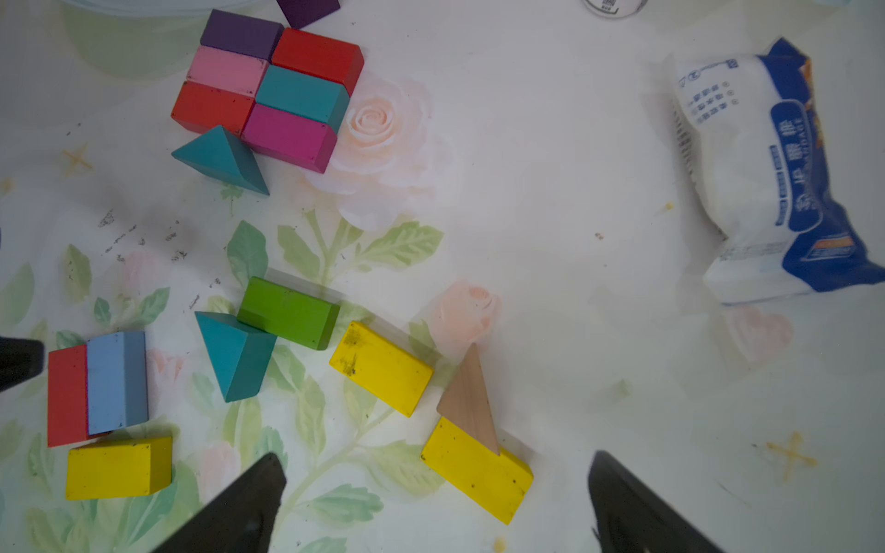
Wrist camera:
- Given the gripper's current pointing direction, how far ahead of the fingertips is the light blue block located at (115, 352), in inches?
- 4.2 inches
- Looking at the gripper, is the light blue block located at (115, 352) off to its left or its right?
- left
- gap between jaw tips and the yellow block located at (388, 371), in inches?
- 4.0 inches
- Need the left-right offset of the teal block located at (238, 344) wrt the fingertips. (Unit: inches)
- 4.7 inches left
- Relative to where the hand is now, is the green block located at (278, 309) left or right?
- left
